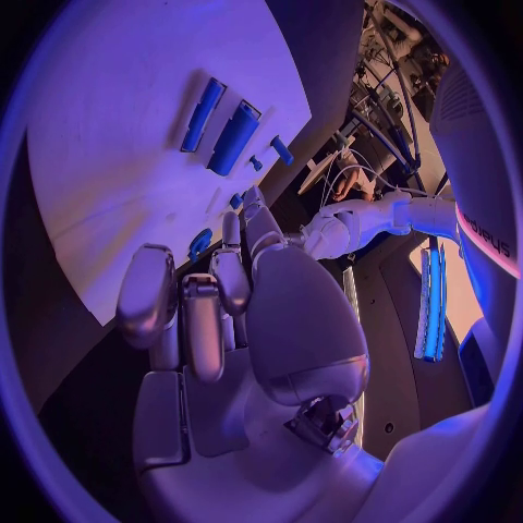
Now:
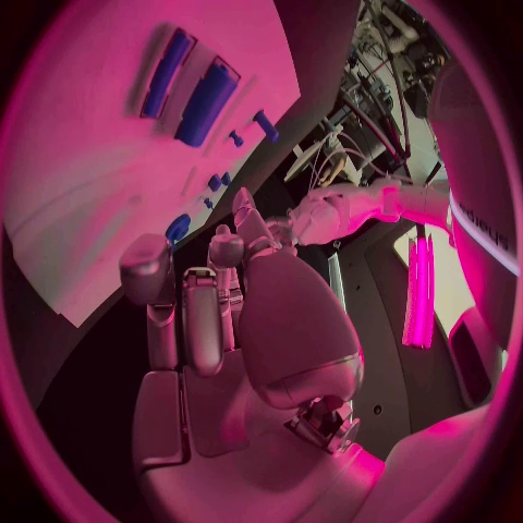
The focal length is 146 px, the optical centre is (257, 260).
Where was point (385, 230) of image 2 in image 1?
[399, 242]
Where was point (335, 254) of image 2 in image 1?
[349, 267]
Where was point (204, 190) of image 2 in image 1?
[226, 207]
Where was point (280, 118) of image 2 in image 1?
[293, 139]
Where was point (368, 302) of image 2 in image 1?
[383, 315]
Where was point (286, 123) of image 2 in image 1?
[299, 143]
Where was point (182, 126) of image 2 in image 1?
[213, 158]
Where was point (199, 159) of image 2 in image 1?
[223, 181]
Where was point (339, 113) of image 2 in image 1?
[349, 126]
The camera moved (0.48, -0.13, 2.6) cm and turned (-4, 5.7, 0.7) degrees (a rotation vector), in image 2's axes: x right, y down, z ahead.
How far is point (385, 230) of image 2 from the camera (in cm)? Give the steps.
In image 1: (399, 242)
Lens distortion: too large to triangulate
Depth ≈ 216.3 cm
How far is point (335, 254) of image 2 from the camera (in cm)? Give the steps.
In image 1: (349, 267)
Lens distortion: too large to triangulate
Depth ≈ 312.7 cm
